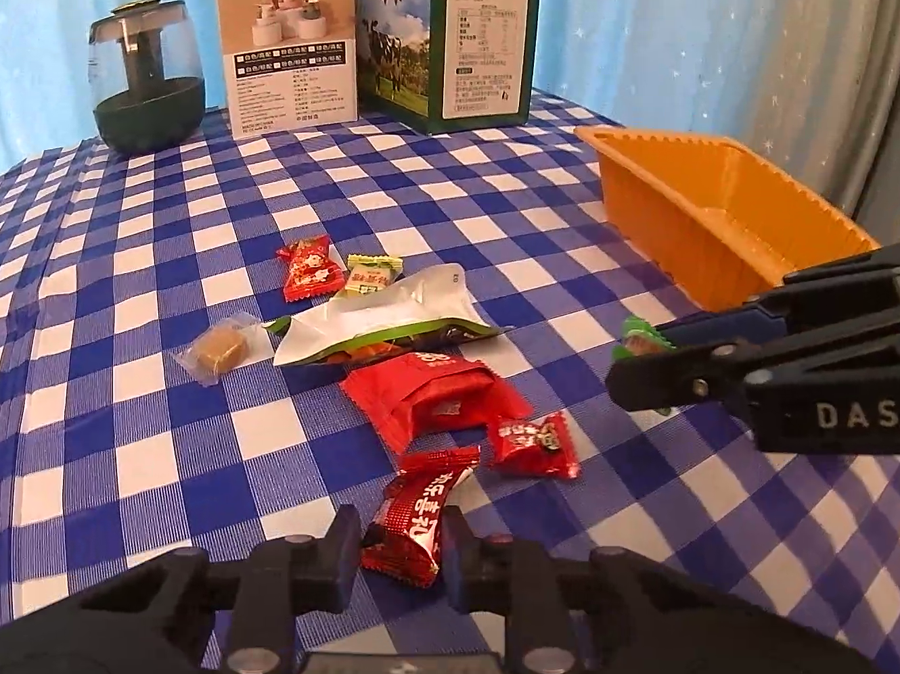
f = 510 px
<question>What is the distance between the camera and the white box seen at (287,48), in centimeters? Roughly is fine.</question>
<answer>about 39 cm</answer>
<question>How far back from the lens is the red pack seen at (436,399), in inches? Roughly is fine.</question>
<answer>about 8 in</answer>
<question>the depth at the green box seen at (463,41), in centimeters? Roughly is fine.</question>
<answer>about 38 cm</answer>
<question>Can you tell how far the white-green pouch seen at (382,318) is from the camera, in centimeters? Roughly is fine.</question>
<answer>about 23 cm</answer>
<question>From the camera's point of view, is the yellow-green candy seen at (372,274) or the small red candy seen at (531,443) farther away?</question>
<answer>the yellow-green candy</answer>
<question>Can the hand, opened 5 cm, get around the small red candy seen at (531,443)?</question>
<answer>yep</answer>
